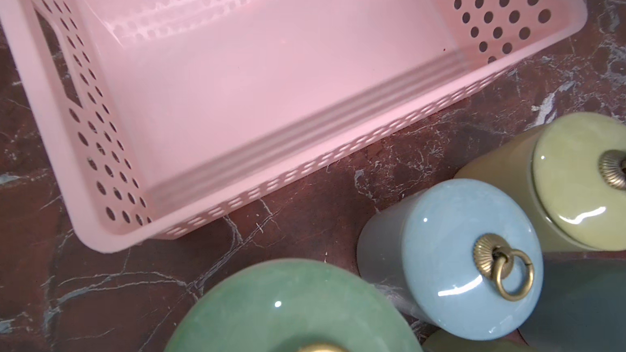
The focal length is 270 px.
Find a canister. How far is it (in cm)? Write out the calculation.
Pixel: (450, 249)
Opposite edges: (425, 320), (485, 183)
Size in the image = √((485 - 425)² + (320 - 183)²) = 150 px
True size ≈ 7.8 cm
Depth = focal length × true size / size in the image = 270 × 7.8 / 150 = 14.0 cm
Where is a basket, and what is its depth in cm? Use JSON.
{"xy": [206, 78], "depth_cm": 23.9}
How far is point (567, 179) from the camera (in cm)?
15.5
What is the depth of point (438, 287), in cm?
13.9
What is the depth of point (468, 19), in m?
0.253
